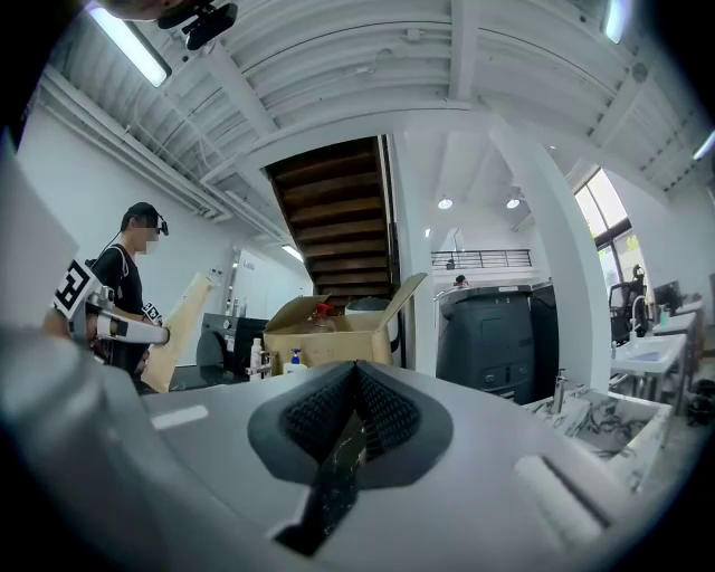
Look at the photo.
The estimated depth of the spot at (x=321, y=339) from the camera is 599 millimeters.
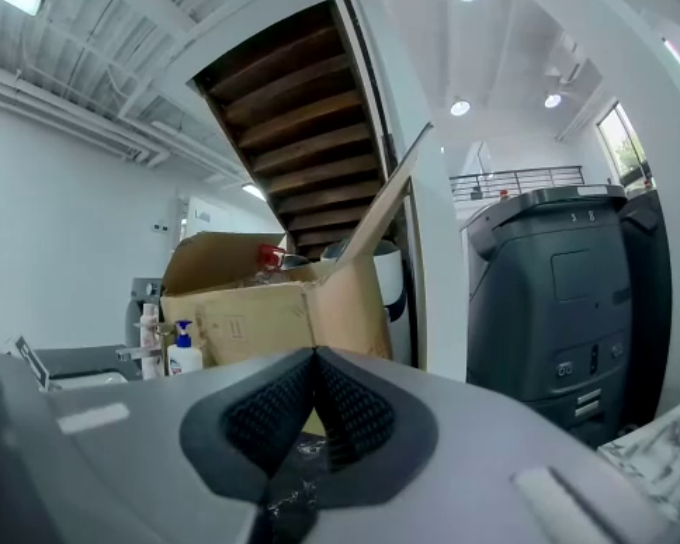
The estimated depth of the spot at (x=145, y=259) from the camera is 1890 millimeters.
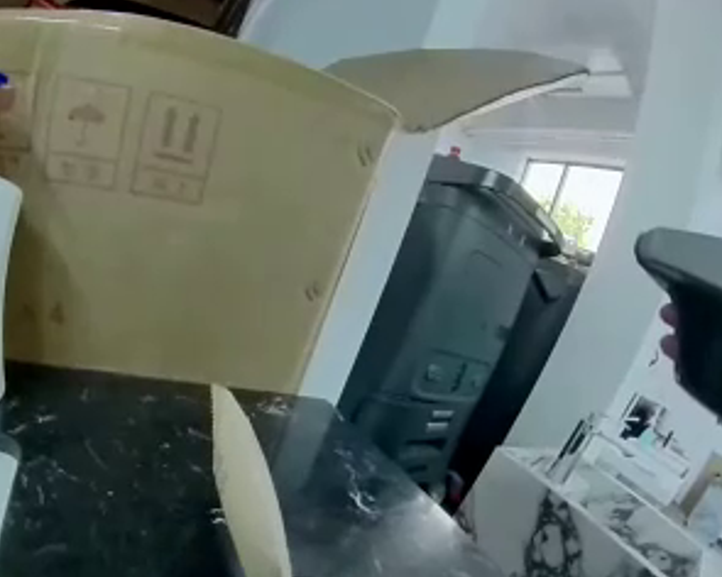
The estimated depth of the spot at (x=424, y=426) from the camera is 968 millimeters.
